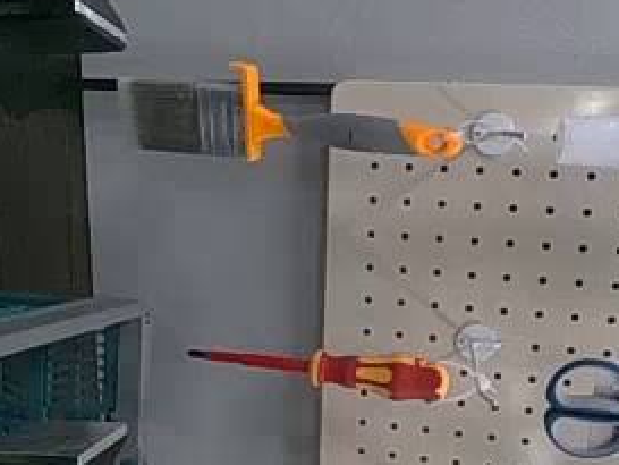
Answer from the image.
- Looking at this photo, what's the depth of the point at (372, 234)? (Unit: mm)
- 419 mm
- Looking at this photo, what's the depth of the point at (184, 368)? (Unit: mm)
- 522 mm
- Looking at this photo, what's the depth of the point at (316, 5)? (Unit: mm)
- 438 mm
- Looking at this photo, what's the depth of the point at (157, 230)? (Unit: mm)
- 506 mm
